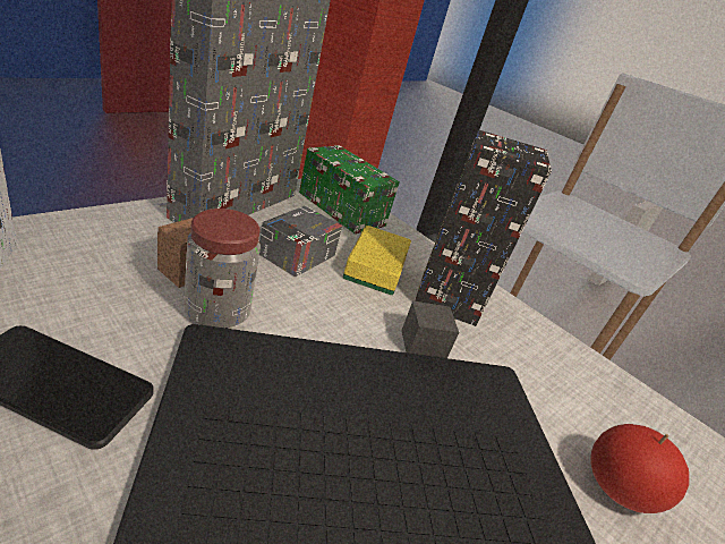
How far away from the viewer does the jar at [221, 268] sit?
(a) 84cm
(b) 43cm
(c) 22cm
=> b
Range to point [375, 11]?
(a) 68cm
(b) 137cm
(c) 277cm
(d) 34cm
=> b
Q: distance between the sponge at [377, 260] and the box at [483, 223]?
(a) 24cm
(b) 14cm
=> b
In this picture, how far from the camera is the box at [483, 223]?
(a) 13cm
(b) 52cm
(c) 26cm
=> b
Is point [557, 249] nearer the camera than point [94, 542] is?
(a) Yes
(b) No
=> b
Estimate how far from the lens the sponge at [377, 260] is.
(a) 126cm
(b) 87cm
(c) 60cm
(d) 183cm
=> c
